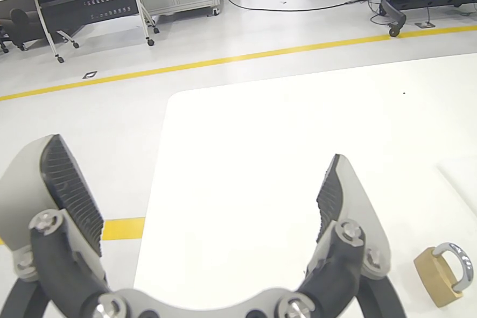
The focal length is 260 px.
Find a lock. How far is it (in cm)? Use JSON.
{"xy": [441, 284], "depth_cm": 21.3}
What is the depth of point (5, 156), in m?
1.714
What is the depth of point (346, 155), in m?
0.351
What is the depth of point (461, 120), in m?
0.357
